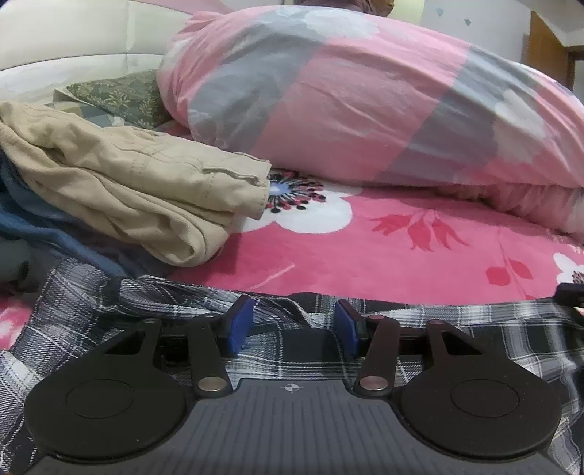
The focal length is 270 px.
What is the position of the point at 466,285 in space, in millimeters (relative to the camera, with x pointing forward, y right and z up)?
(242, 180, -47)

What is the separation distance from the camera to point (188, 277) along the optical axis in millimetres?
188

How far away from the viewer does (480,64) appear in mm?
273

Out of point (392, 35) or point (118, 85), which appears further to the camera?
point (118, 85)

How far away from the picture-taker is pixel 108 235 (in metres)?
0.151

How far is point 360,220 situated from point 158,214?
23.8 cm

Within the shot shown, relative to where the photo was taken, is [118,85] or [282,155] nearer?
[282,155]

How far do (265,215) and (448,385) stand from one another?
0.859 feet

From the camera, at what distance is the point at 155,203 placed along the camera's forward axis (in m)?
0.147

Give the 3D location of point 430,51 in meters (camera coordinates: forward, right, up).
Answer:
(0.282, 0.193, 0.268)

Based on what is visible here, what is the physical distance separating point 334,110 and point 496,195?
1.268ft

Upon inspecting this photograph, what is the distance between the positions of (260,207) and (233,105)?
0.806ft

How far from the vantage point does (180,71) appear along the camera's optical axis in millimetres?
404

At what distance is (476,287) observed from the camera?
0.242 meters

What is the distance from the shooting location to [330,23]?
0.303 metres

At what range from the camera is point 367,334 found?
3.77 inches

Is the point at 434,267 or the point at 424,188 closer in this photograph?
the point at 434,267

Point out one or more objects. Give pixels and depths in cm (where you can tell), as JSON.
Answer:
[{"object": "bed", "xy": [365, 263], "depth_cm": 24.9}, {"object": "wooden door", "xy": [544, 50]}, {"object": "blue garment", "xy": [33, 216]}]
